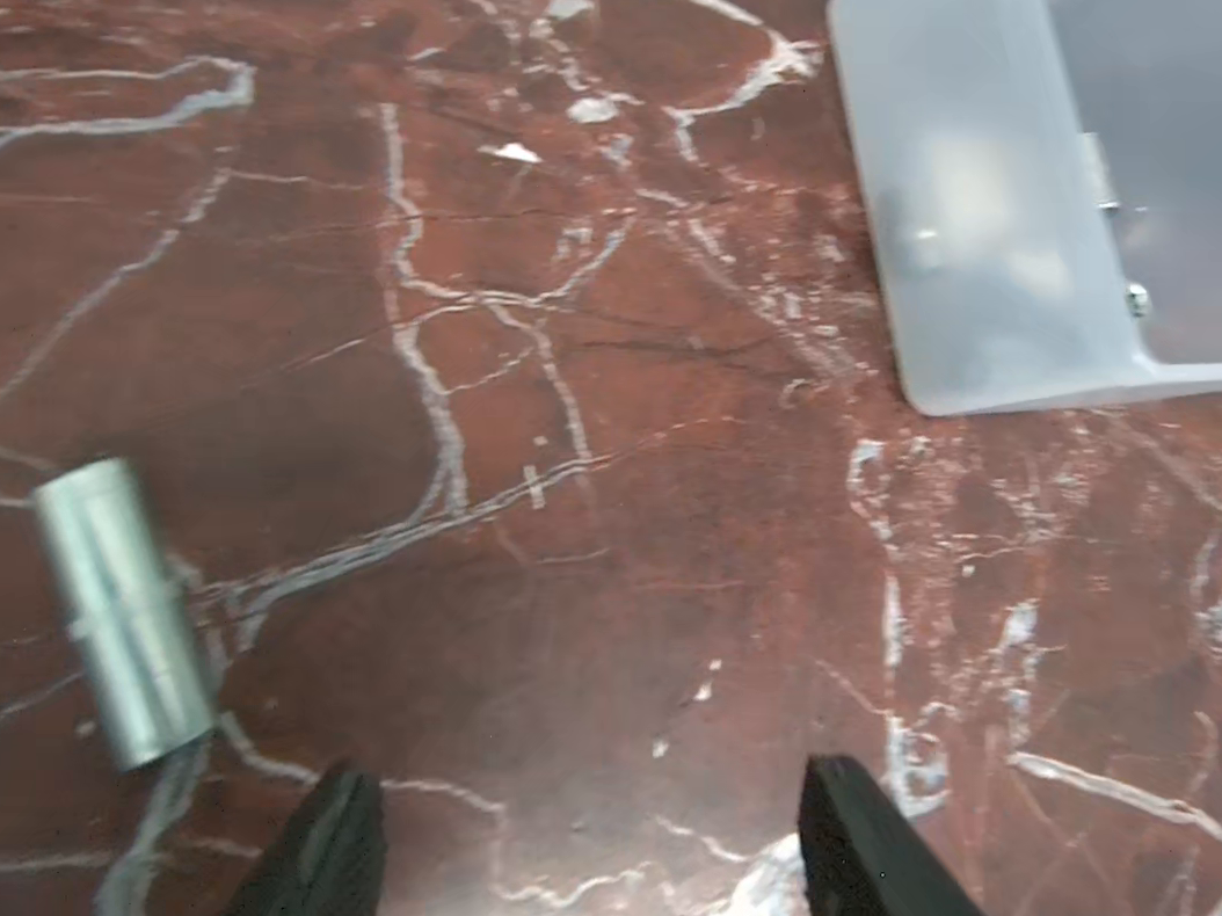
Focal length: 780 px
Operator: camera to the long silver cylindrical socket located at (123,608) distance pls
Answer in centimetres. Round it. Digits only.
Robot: 13
